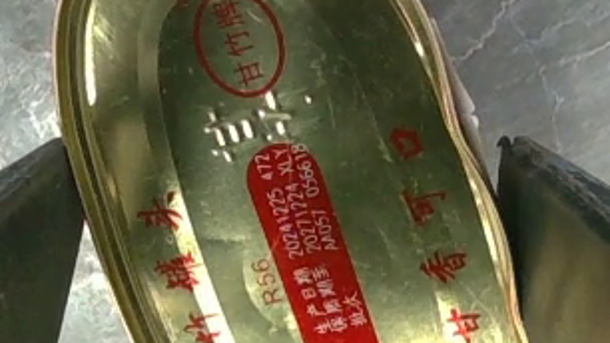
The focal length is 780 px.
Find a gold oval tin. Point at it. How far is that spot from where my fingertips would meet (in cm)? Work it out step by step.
Where the fingertips would meet: at (289, 164), depth ≈ 14.9 cm
Gold oval tin: at (292, 214), depth ≈ 14.3 cm
Forward = object depth - fingertip depth = 14.3 - 14.9 = -0.6 cm
Right of the fingertips ≈ 0.1 cm
Down from the fingertips ≈ 0.8 cm
Straight-line distance = sqrt(forward^2 + right^2 + down^2) = sqrt((-0.6)^2 + 0.1^2 + 0.8^2) = 1.0 cm
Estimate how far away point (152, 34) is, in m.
0.137
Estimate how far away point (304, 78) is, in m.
0.136
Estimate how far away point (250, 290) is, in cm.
14.7
